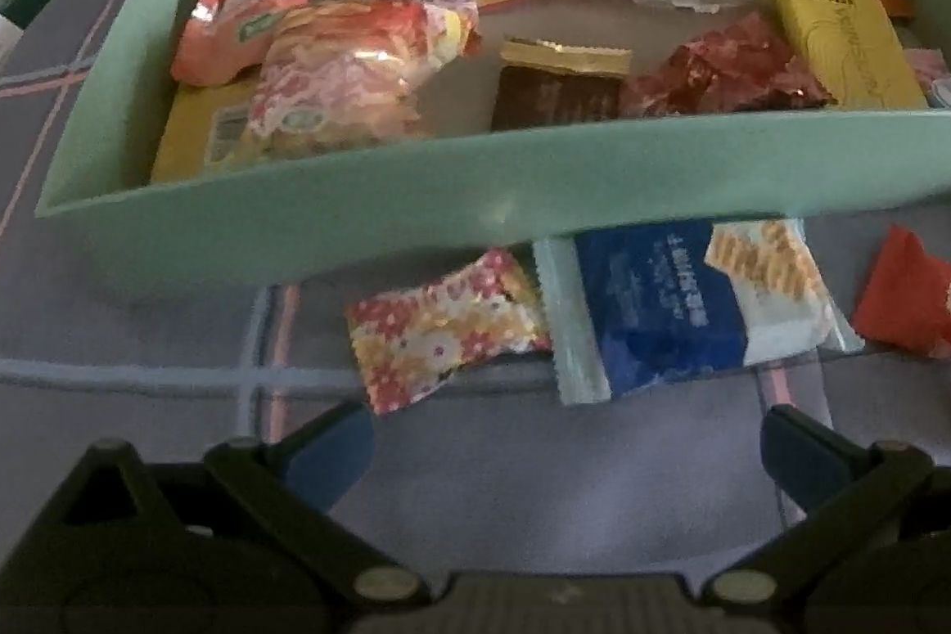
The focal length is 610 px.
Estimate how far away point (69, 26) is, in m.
0.26
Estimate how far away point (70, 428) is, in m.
0.15
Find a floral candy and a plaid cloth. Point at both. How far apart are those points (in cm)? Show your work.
Floral candy: pixel (448, 338), depth ≈ 16.9 cm
Plaid cloth: pixel (108, 309), depth ≈ 17.4 cm
Difference in the image plane ≈ 13.1 cm
Depth difference = 17.4 - 16.9 = 0.5 cm
Distance = sqrt(difference in the image plane^2 + depth difference^2) = sqrt(13.1^2 + 0.5^2) = 13.1 cm
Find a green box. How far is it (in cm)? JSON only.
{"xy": [476, 195], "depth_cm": 16.4}
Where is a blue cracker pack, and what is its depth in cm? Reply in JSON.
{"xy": [681, 301], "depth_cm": 17.6}
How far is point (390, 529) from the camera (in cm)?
15.0
